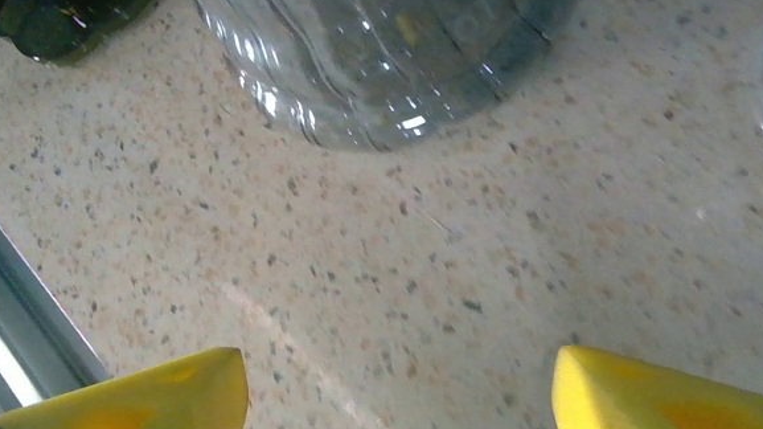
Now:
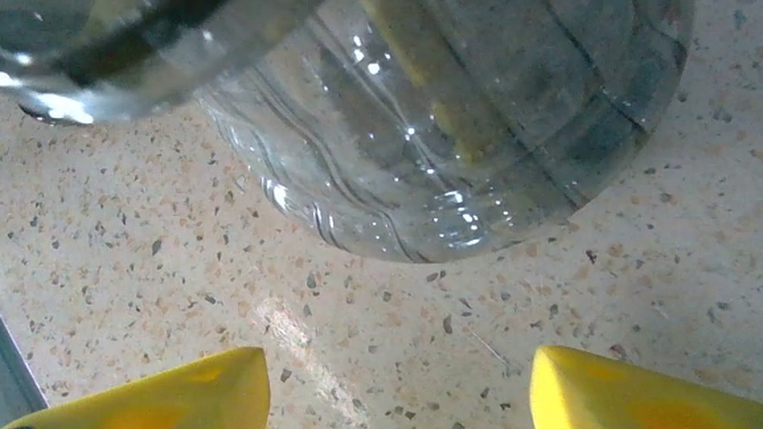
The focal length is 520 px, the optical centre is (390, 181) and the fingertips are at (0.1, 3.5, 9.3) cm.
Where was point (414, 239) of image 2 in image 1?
[379, 131]
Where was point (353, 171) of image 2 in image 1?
[333, 69]
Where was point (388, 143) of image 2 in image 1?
[360, 44]
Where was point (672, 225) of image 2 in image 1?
[573, 120]
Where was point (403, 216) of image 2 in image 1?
[371, 111]
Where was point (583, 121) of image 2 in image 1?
[503, 33]
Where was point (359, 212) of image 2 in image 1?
[335, 109]
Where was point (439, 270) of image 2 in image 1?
[396, 166]
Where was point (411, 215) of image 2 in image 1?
[377, 110]
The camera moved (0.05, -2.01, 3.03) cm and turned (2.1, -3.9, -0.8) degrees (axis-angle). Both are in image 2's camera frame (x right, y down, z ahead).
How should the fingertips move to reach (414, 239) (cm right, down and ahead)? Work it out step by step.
Match in image 1: (379, 131)
Lens distortion: small
Corrected for the turn = (379, 131) rotated by (-2.1, 3.9, 0.8) degrees = (415, 150)
Parallax in y = 150 - 239 = -89 px
Pixels from centre = 150 - 181 = -31 px
Depth = (focal length * move down - pixels from centre * move ahead) / parallax = (520 * (-2.01) - (-31) * 3.03) / (-89) = (-1045.2 - (-93.93)) / (-89) = -951.27 / (-89) = 10.7 cm
Right of the camera = (x - centre x) * depth / focal length = (414 - 390) * 10.7 / 520 = 0.5 cm
Down from the camera = (y - centre y) * depth / focal length = (239 - 181) * 10.7 / 520 = 1.2 cm
From the fingertips = (right, down, depth) - fingertips = (0.5, 1.2, 10.7) - (0.1, 3.5, 9.3) = (0.4, -2.3, 1.4) cm
If I closed now, would that point be between the fingertips? no
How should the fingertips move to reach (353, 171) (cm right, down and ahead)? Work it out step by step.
Match in image 1: (333, 69)
Lens distortion: small
Corrected for the turn = (333, 69) rotated by (-2.1, 3.9, 0.8) degrees = (370, 89)
Parallax in y = 89 - 171 = -82 px
Pixels from centre = 89 - 181 = -92 px
Depth = (focal length * move down - pixels from centre * move ahead) / parallax = (520 * (-2.01) - (-92) * 3.03) / (-82) = (-1045.2 - (-278.76)) / (-82) = -766.44 / (-82) = 9.3 cm
Right of the camera = (x - centre x) * depth / focal length = (353 - 390) * 9.3 / 520 = -0.7 cm
Down from the camera = (y - centre y) * depth / focal length = (171 - 181) * 9.3 / 520 = -0.2 cm
From the fingertips = (right, down, depth) - fingertips = (-0.7, -0.2, 9.3) - (0.1, 3.5, 9.3) = (-0.8, -3.7, 0.0) cm
If I closed now, would that point be between the fingertips? no
